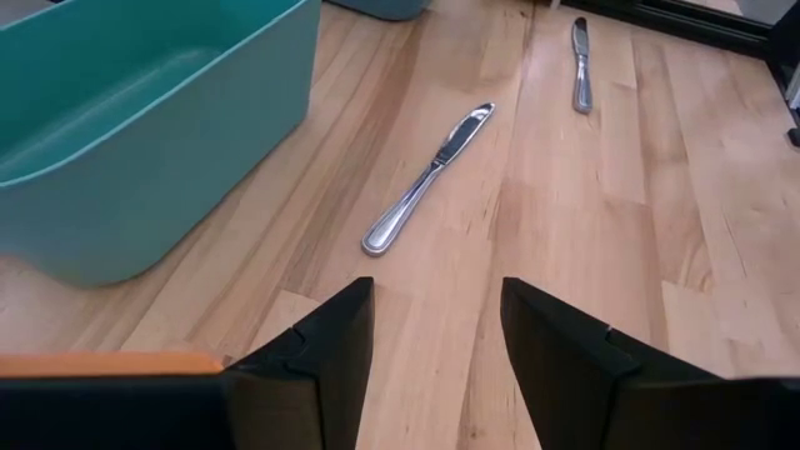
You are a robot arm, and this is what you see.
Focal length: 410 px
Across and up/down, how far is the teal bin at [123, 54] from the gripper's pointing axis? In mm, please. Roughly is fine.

The in-plane displacement from the gripper axis to the teal bin at [123, 54] amounts to 248 mm to the left and 79 mm up.

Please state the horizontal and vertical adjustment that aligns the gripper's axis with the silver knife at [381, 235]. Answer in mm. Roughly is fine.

Move 26 mm to the left and 51 mm down.

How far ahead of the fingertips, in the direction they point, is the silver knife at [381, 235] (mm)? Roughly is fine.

Approx. 182 mm.

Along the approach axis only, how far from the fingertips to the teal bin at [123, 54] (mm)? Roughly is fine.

About 271 mm along the axis.

